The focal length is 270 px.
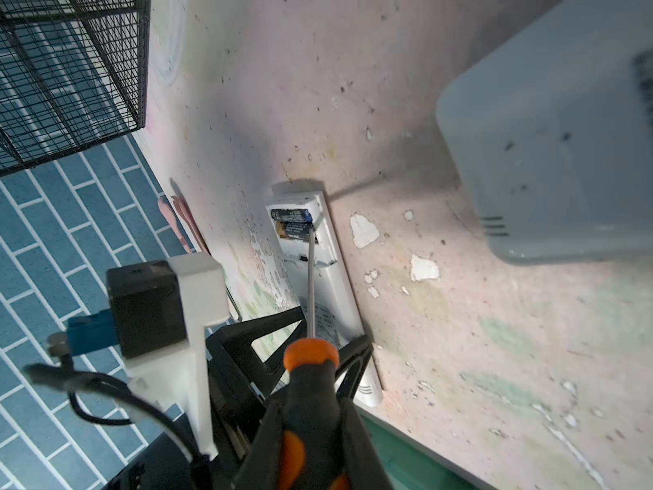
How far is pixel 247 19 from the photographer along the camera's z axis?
140 mm

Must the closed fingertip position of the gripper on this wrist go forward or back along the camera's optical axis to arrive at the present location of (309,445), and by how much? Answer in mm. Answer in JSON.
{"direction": "back", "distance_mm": 27}

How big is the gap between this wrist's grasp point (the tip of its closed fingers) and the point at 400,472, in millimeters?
167

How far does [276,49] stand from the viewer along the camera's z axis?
0.135m

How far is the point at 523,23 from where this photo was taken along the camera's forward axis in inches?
2.85

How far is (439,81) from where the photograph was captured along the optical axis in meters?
0.091

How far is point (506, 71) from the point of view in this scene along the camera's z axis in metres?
0.066

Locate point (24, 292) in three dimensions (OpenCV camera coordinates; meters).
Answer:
(-0.517, 0.075, 0.432)

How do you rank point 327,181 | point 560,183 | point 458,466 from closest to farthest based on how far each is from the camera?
1. point 560,183
2. point 327,181
3. point 458,466

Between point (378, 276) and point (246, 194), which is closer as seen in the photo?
point (378, 276)

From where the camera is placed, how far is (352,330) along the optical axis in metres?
0.190

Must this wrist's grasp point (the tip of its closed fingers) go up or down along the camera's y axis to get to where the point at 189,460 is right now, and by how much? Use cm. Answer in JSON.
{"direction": "down", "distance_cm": 3.8}

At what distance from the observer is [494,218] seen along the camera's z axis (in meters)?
0.081

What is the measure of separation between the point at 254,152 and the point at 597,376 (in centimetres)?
19.8

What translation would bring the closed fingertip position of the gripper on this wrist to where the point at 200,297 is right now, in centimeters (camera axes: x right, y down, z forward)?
(-3.8, -3.6, 0.4)

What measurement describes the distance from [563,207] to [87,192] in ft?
2.185

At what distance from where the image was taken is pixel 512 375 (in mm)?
120

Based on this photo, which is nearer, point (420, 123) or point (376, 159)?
point (420, 123)

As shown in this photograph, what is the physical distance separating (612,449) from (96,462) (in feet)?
2.361

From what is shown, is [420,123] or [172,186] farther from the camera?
[172,186]

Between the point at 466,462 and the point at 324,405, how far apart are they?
0.516 ft

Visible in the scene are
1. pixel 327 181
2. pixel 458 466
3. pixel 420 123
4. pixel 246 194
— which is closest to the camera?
pixel 420 123

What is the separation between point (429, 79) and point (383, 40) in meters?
0.021

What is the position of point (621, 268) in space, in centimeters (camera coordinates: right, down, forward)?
(7.9, 0.6, 7.9)

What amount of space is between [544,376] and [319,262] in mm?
115

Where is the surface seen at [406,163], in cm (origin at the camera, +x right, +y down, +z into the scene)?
(3.1, -3.0, 11.2)

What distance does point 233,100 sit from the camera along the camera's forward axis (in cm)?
18.3
